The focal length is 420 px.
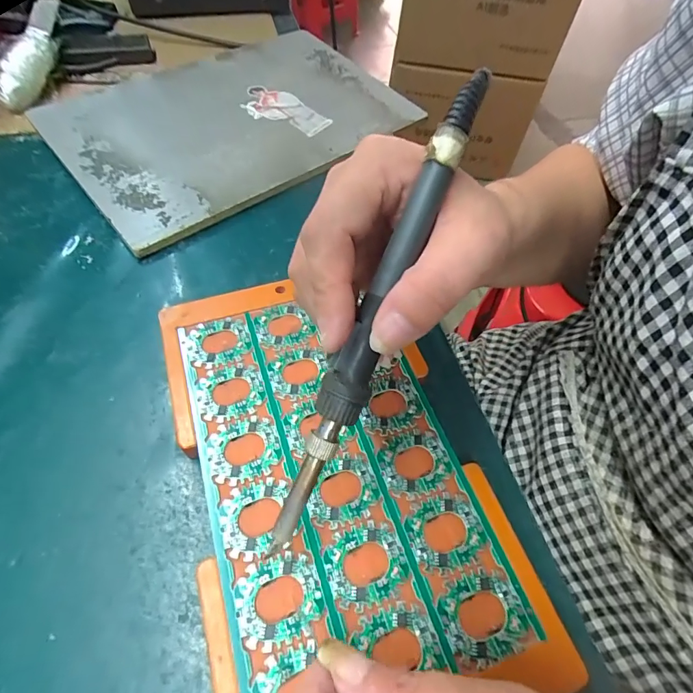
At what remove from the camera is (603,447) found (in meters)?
0.268

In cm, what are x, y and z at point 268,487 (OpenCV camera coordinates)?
(-3.7, 6.7, 20.0)

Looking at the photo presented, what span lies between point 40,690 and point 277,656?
0.097 m

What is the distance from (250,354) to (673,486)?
0.220 meters

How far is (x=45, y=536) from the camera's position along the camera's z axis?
198 mm

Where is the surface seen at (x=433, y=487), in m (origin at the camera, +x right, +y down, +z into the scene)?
(0.042, 0.068, 0.204)

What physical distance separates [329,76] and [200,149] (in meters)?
0.177

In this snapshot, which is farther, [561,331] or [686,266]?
[561,331]

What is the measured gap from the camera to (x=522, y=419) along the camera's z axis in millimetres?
320

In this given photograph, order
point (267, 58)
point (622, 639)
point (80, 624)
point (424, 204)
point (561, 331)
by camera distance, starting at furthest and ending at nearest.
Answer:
point (267, 58) > point (561, 331) > point (622, 639) > point (80, 624) > point (424, 204)

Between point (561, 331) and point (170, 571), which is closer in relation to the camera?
point (170, 571)

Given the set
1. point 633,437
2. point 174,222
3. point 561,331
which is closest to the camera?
point 633,437

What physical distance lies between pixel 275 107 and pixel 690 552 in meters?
0.438

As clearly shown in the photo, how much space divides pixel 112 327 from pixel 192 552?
14.8cm

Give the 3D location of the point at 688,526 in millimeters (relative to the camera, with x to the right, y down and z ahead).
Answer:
(159, 84, 195)

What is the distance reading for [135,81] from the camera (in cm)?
40.2

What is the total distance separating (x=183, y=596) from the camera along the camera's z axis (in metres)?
0.188

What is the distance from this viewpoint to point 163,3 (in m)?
0.482

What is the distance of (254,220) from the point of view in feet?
1.075

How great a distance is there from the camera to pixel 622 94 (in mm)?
259

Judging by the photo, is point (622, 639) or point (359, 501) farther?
point (622, 639)

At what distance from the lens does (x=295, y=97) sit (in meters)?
0.402

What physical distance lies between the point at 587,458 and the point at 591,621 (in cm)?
9.7
